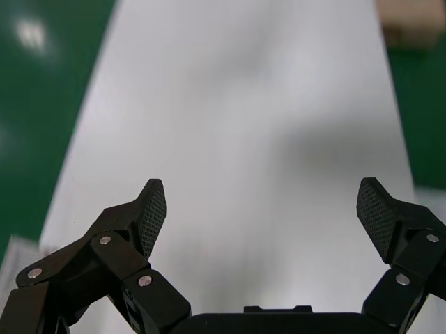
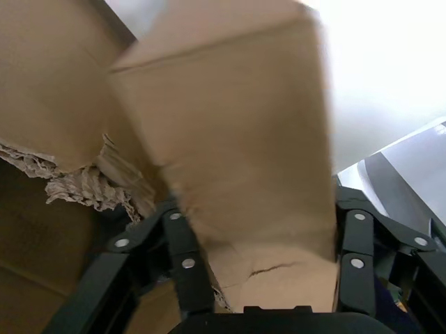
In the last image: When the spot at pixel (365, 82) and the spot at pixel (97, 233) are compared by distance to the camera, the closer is the spot at pixel (365, 82).
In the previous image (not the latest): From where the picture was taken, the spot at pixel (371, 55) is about 430 mm away.
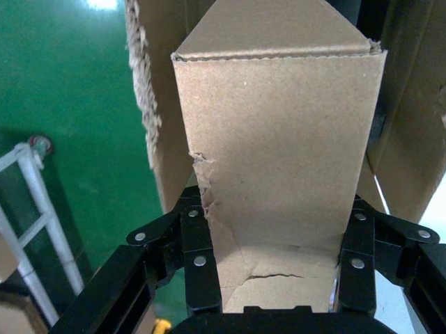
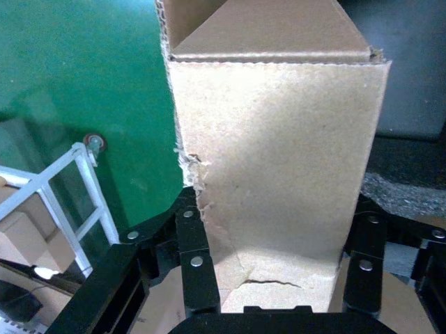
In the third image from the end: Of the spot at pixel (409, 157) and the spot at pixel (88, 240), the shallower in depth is the spot at pixel (88, 240).
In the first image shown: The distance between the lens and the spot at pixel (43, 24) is 540 mm.
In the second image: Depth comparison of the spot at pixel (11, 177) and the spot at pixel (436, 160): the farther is the spot at pixel (436, 160).
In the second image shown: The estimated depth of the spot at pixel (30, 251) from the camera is 406 mm.
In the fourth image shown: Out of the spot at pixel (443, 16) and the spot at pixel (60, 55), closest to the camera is the spot at pixel (443, 16).
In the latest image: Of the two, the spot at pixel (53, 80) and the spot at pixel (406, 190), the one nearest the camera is the spot at pixel (406, 190).
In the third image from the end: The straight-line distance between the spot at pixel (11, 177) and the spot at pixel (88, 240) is 140 mm.
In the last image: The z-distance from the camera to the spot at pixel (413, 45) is 316 mm.
